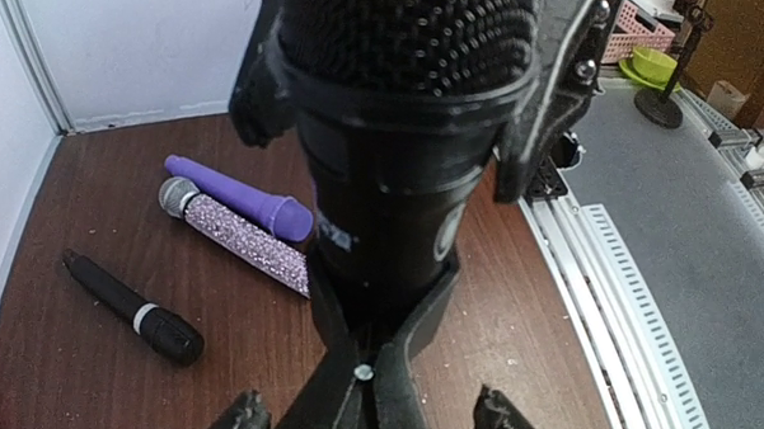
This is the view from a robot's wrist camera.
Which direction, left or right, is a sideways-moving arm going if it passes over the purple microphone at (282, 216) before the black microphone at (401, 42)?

right

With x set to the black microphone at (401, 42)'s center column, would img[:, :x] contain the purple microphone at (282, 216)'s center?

yes

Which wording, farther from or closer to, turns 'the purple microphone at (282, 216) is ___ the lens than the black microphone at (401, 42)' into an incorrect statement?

closer to

